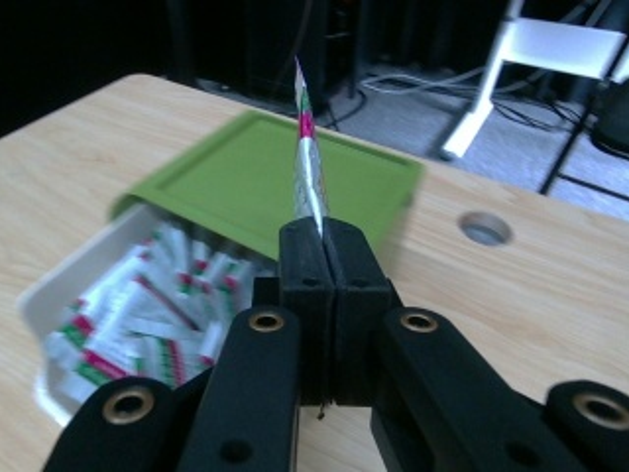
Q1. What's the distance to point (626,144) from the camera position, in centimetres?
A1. roughly 93.1 cm

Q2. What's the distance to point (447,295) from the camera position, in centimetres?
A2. roughly 36.7 cm

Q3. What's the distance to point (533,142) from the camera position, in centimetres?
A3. roughly 170.9 cm

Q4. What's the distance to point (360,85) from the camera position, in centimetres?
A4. roughly 197.6 cm

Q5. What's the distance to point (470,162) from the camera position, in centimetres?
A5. roughly 159.2 cm

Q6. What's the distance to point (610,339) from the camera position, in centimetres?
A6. roughly 34.8 cm

